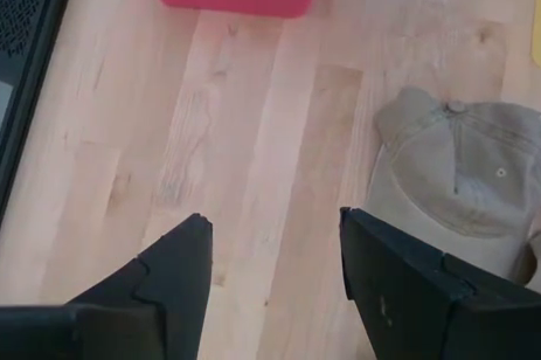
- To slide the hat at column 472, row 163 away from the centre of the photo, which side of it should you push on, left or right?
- left
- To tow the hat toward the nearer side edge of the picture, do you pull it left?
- no
